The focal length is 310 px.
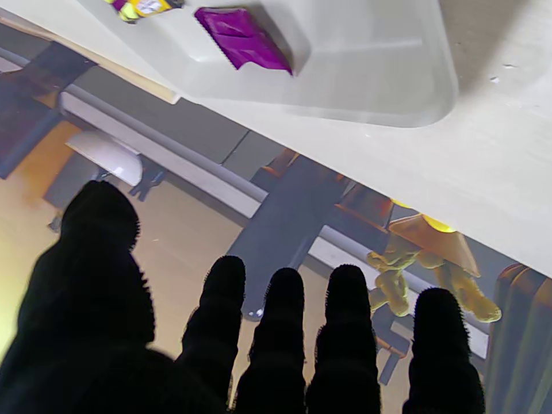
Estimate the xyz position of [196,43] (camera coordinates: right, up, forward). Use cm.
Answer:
(-7.8, 15.8, 30.4)

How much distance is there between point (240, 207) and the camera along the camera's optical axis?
41.3cm

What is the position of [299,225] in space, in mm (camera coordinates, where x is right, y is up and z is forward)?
(30, -24, 402)

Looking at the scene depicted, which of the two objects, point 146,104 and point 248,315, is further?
point 146,104

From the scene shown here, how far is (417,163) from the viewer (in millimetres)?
308

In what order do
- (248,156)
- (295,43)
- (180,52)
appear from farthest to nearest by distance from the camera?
(248,156)
(180,52)
(295,43)

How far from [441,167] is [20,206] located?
556 millimetres

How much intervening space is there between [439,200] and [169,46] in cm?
33.1

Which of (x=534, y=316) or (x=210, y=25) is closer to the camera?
(x=210, y=25)

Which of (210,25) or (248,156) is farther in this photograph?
(248,156)

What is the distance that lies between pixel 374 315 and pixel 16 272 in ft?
1.592

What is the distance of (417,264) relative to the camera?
38.3 cm

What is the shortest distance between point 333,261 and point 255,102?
0.697ft

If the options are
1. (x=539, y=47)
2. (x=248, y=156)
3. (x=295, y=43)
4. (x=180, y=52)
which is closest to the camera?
(x=539, y=47)

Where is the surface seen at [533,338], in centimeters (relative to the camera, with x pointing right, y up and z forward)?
(28.9, -14.8, 35.9)

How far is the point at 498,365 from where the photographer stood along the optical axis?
1.146ft

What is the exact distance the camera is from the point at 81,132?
46.8cm

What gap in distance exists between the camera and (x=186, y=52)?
0.328 metres

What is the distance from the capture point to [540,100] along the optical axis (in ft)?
0.578

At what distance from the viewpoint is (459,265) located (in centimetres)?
38.2

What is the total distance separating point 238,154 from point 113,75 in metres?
0.258

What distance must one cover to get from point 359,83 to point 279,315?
0.151 meters

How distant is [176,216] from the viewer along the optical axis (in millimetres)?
414
